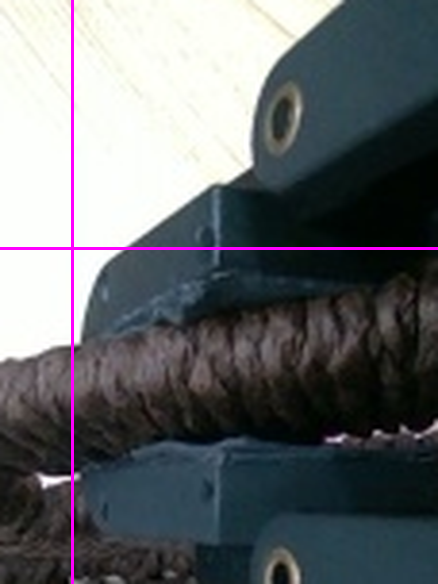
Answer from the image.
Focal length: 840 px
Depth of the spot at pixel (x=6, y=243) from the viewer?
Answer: Approx. 24.0 centimeters
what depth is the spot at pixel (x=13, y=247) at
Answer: Approx. 23.9 centimeters
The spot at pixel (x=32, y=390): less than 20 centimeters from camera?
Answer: Yes
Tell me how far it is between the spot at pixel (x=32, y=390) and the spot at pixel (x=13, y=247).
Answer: Approx. 15.9 centimeters
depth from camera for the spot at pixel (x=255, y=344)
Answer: Approx. 8.2 centimeters
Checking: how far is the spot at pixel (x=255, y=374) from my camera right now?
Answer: Approx. 8.2 centimeters
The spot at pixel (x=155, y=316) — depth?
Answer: Approx. 9.0 centimeters
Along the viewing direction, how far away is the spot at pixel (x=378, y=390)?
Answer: Approx. 8.0 centimeters
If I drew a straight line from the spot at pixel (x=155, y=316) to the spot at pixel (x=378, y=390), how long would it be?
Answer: Approx. 2.5 centimeters
